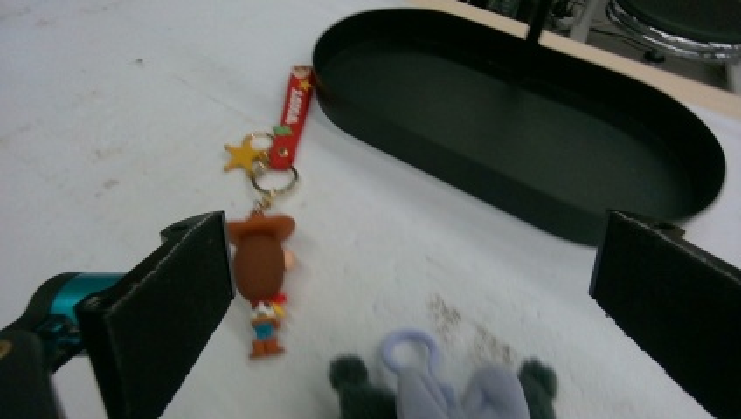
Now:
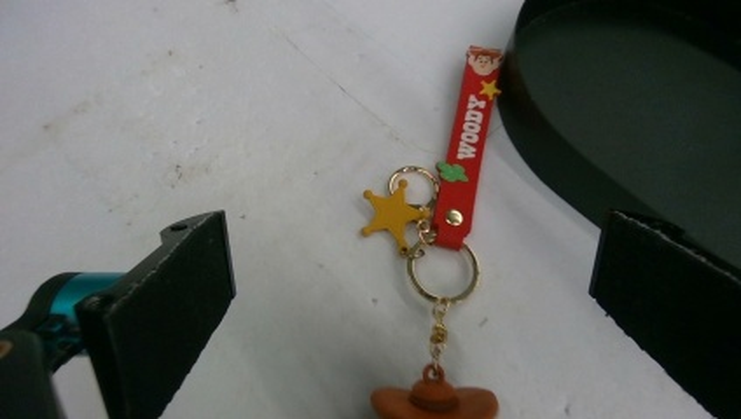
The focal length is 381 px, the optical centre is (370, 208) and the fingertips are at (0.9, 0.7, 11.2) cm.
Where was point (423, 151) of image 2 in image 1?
[266, 124]
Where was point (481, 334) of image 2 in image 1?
[300, 209]
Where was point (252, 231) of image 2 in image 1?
[151, 178]
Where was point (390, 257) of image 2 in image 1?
[243, 179]
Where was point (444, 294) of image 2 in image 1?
[273, 187]
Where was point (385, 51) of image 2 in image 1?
[243, 77]
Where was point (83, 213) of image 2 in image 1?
[25, 184]
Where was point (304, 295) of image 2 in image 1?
[185, 207]
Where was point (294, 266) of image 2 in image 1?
[178, 193]
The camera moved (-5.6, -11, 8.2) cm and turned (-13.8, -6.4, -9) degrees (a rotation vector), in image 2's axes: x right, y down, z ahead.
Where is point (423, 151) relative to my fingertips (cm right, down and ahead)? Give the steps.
Match in image 1: (266, 124)
Lens distortion: small
Corrected for the turn = (266, 124) rotated by (13.8, 6.4, 9) degrees = (326, 10)
Parallax in y = 10 - 151 = -141 px
Pixels from centre = 10 - 208 = -198 px
Depth = (focal length × move down - pixels from centre × move ahead) / parallax = (381 × (-11) - (-198) × 8.2) / (-141) = (-4191 - (-1623.6)) / (-141) = -2567.4 / (-141) = 18.2 cm
Right of the camera = (x - centre x) × depth / focal length = (423 - 370) × 18.2 / 381 = 2.5 cm
Down from the camera = (y - centre y) × depth / focal length = (151 - 208) × 18.2 / 381 = -2.7 cm
From the fingertips = (right, down, depth) - fingertips = (2.5, -2.7, 18.2) - (0.9, 0.7, 11.2) = (1.6, -3.4, 7.0) cm
Between the fingers? no
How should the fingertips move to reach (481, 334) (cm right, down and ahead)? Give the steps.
Match in image 1: (300, 209)
Lens distortion: small
Corrected for the turn = (300, 209) rotated by (13.8, 6.4, 9) degrees = (350, 108)
Parallax in y = 108 - 334 = -226 px
Pixels from centre = 108 - 208 = -100 px
Depth = (focal length × move down - pixels from centre × move ahead) / parallax = (381 × (-11) - (-100) × 8.2) / (-226) = (-4191 - (-820)) / (-226) = -3371 / (-226) = 14.9 cm
Right of the camera = (x - centre x) × depth / focal length = (481 - 370) × 14.9 / 381 = 4.3 cm
Down from the camera = (y - centre y) × depth / focal length = (334 - 208) × 14.9 / 381 = 4.9 cm
From the fingertips = (right, down, depth) - fingertips = (4.3, 4.9, 14.9) - (0.9, 0.7, 11.2) = (3.4, 4.2, 3.7) cm
Between the fingers? no
